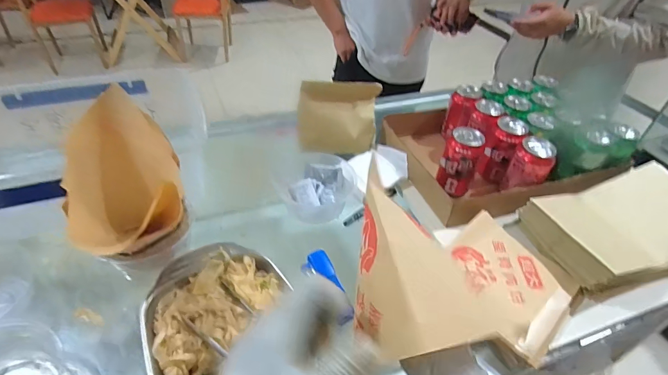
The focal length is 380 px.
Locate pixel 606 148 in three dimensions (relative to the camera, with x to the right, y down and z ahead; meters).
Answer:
(0.488, -0.069, 0.677)

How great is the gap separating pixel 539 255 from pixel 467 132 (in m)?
0.228

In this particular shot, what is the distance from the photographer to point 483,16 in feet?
3.860

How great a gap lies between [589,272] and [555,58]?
0.731 metres

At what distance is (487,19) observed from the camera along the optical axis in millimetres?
1171

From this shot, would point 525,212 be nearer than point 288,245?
Yes

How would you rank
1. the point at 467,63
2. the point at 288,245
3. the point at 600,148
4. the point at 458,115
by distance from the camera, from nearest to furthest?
the point at 600,148 → the point at 458,115 → the point at 288,245 → the point at 467,63

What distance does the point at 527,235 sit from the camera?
0.620 m

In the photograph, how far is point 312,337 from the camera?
270mm

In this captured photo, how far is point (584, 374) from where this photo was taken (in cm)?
74.3

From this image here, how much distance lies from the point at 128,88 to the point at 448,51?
0.996 m

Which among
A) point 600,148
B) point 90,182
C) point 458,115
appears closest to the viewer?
point 90,182

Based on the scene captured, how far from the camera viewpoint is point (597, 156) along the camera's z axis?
2.205 feet

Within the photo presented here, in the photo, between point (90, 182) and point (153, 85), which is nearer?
point (90, 182)

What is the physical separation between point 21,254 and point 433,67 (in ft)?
4.074

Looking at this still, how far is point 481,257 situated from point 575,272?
5.18 inches

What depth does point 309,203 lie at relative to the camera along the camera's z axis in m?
0.663

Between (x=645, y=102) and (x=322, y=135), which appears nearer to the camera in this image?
(x=322, y=135)

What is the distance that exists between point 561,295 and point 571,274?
50mm

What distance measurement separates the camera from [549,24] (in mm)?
1032

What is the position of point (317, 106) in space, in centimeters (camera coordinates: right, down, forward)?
(-3.2, -15.8, 74.2)

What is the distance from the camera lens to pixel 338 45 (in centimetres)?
137.6

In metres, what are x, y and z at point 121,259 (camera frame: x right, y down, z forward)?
(-0.261, 0.089, 0.466)
